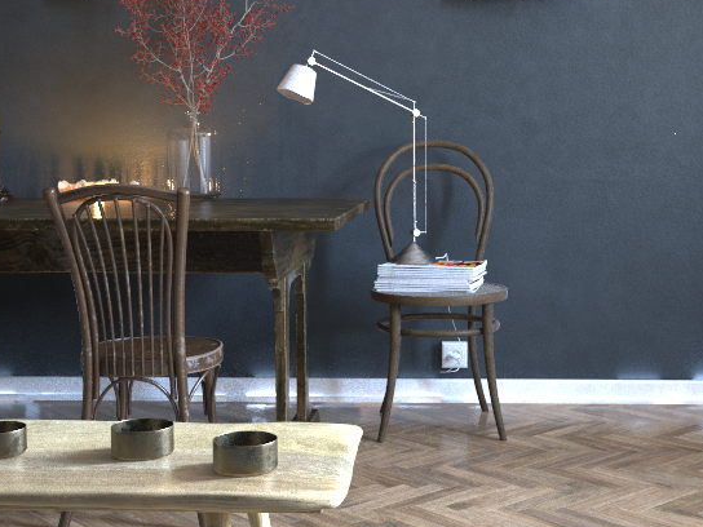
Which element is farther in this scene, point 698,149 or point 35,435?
point 698,149

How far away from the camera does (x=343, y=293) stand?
4069 mm

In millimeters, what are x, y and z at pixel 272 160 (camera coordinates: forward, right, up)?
(4044, -278, 362)

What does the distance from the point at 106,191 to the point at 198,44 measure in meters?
1.33

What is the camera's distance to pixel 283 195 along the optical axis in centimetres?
405

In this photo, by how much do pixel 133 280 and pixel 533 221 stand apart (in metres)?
1.43

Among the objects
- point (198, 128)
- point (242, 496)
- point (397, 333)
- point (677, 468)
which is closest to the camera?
point (242, 496)

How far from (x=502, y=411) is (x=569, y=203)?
757 mm

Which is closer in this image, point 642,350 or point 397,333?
point 397,333

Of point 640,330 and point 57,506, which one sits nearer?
point 57,506

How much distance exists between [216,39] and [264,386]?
1231 mm

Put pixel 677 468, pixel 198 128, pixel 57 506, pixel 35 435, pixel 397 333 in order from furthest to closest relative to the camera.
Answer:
1. pixel 198 128
2. pixel 397 333
3. pixel 677 468
4. pixel 35 435
5. pixel 57 506

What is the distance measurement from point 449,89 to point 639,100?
659 millimetres

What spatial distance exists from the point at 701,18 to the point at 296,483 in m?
3.10

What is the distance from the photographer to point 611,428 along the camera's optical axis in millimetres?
3633

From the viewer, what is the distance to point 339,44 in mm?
3978

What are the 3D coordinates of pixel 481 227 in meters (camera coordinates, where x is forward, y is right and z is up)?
(3.81, 0.43, 0.12)

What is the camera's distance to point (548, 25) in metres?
3.90

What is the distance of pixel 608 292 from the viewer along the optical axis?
3.98 metres

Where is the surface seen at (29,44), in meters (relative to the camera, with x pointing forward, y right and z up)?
(4.09, -1.13, 0.77)

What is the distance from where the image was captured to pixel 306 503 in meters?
1.18

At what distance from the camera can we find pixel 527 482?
121 inches

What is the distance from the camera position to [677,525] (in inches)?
106
